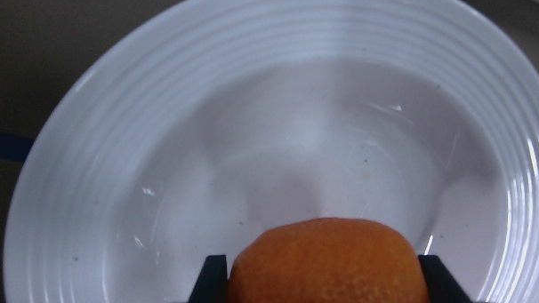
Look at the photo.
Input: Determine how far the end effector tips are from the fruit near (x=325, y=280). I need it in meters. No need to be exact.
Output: About 0.04 m
